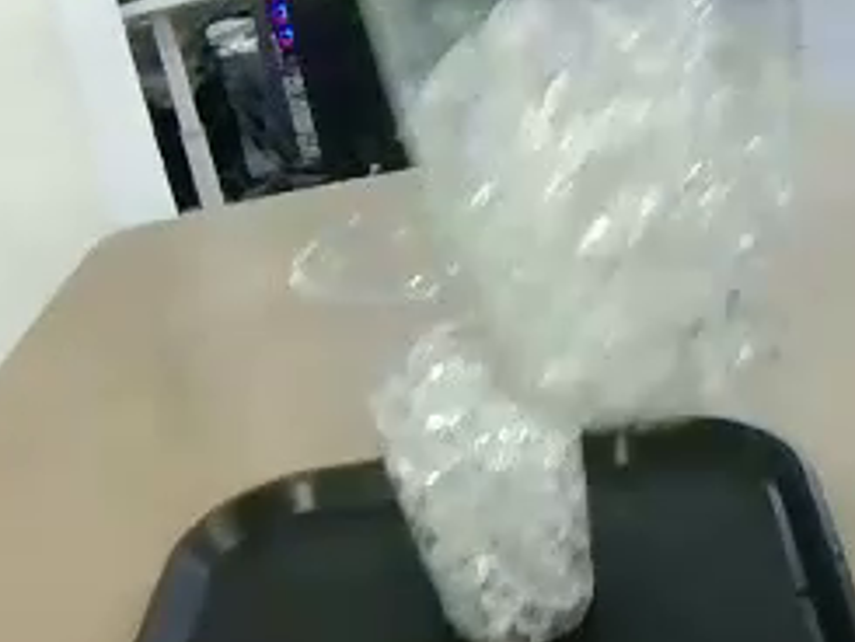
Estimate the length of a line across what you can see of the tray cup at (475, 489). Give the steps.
True span ≈ 5.9 cm
Opposite edges: (407, 517), (579, 448)
Span in pixels = √((579 - 407)² + (517 - 448)²) = 185 px
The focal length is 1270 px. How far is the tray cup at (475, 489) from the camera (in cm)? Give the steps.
Distance = focal length × true span / span in pixels = 1270 × 5.9 / 185 = 40.5 cm
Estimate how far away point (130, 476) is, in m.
0.597
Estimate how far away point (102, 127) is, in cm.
182.9
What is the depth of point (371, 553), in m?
0.495
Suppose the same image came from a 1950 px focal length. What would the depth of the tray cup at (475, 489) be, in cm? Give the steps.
Distance = focal length × true span / span in pixels = 1950 × 5.9 / 185 = 62.2 cm
